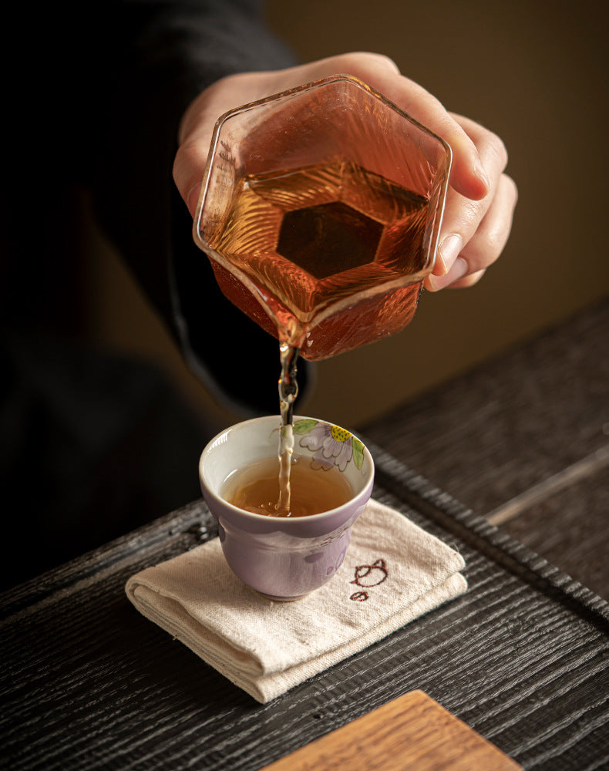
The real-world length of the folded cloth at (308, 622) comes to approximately 12.2 cm.
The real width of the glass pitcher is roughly 9.0 cm.
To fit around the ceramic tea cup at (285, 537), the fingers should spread 6.7 cm.
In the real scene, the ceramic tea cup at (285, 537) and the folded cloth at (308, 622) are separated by 4.0 cm, point to point.
